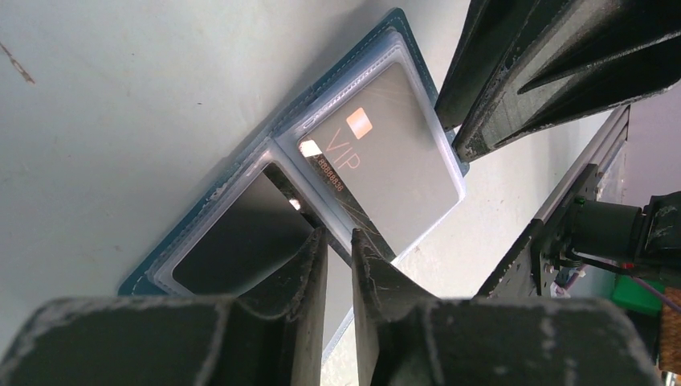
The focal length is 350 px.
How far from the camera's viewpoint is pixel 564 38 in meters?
0.116

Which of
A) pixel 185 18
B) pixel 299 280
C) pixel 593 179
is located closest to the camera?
pixel 299 280

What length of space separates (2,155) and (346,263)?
0.128 metres

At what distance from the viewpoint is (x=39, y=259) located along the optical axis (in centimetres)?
9.5

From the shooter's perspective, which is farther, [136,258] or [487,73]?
[487,73]

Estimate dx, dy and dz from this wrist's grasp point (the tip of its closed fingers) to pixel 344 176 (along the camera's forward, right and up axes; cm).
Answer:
(0.2, 0.2, 2.6)

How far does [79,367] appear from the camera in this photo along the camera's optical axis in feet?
0.100

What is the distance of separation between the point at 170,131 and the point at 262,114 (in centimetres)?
3.4

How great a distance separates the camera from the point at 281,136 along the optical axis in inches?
5.22

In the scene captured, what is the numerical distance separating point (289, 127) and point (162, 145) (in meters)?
0.045

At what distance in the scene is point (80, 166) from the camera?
3.87 inches

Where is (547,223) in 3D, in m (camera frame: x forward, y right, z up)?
(0.367, 0.219, -0.031)

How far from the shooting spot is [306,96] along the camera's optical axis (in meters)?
0.146

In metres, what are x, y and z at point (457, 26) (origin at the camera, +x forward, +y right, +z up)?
(0.212, 0.071, 0.104)

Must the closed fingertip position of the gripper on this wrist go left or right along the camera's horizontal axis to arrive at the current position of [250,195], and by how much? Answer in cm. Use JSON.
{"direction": "left", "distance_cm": 3.3}

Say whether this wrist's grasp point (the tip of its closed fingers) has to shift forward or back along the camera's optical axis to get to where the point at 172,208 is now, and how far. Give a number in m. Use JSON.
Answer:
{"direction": "back", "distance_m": 0.032}

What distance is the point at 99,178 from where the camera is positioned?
10.2 cm

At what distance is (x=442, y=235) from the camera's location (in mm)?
236

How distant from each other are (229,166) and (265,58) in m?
0.043

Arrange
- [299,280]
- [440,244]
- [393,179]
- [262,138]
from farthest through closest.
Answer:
[440,244] → [393,179] → [262,138] → [299,280]

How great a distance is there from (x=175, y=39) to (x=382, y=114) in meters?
0.084

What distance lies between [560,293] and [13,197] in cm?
52.0

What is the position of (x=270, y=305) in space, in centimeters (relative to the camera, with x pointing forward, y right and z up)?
(7.1, -1.5, -2.3)

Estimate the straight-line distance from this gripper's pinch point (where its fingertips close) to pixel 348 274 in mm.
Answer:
32

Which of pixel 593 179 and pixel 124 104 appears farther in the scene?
pixel 593 179

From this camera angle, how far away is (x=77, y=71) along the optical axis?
0.311 ft
